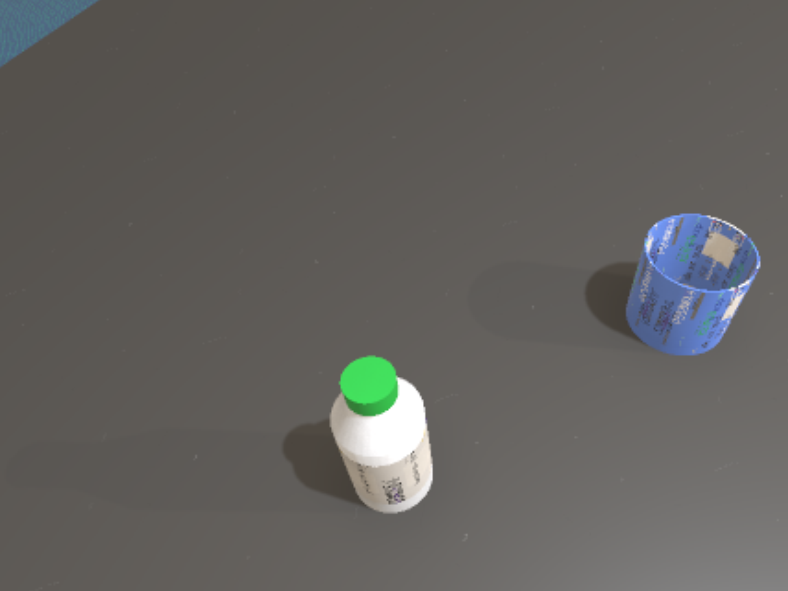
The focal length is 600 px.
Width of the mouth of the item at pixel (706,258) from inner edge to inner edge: 76 millimeters
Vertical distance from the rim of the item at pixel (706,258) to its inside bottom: 73 millimeters
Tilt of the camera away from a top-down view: 42°
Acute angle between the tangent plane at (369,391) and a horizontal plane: 1°
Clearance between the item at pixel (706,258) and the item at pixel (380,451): 192 millimeters
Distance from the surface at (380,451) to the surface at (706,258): 310 millimeters
